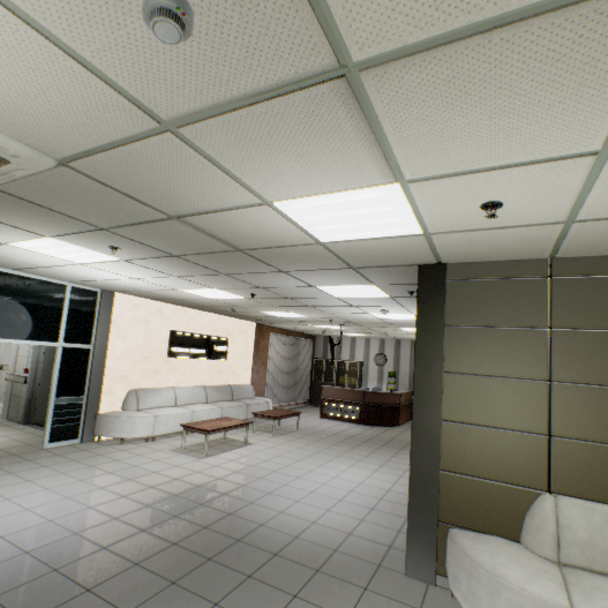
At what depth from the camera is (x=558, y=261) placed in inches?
145

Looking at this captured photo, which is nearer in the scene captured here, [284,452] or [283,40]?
[283,40]

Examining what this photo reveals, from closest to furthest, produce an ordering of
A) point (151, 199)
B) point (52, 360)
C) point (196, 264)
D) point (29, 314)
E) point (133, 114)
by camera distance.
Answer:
point (133, 114), point (151, 199), point (196, 264), point (29, 314), point (52, 360)

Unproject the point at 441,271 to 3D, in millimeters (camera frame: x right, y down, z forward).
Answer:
(1486, -342, 4123)

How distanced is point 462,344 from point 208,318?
332 inches

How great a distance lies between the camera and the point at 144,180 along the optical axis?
2596 millimetres

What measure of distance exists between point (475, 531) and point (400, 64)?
3998 millimetres

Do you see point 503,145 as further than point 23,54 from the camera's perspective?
Yes

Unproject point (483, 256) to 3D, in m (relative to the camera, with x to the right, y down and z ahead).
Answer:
(1.79, -0.46, 3.81)

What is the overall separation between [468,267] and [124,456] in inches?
267

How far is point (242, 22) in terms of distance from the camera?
52.4 inches

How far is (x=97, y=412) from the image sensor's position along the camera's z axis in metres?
7.77

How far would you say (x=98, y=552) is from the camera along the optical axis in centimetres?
360

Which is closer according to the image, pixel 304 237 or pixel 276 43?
pixel 276 43

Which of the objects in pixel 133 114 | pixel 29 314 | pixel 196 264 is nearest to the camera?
pixel 133 114

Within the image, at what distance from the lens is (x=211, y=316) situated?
1118cm

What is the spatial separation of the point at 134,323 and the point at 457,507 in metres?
7.67

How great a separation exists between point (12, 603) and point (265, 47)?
4238 millimetres

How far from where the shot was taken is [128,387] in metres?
8.51

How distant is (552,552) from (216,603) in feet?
9.42

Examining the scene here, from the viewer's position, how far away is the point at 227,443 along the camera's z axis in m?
8.54

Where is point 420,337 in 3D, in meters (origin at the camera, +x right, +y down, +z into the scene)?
(1.26, 0.38, 4.10)

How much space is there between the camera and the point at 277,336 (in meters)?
14.4
